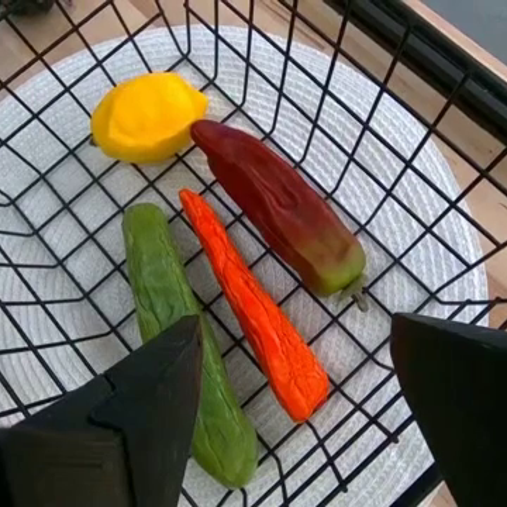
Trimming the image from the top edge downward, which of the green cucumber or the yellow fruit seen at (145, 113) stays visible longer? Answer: the green cucumber
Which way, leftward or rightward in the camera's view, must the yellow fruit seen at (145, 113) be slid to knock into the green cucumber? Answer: rightward
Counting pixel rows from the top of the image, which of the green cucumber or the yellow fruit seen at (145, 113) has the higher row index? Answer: the green cucumber
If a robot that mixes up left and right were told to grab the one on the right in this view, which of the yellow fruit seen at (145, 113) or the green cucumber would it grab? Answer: the yellow fruit
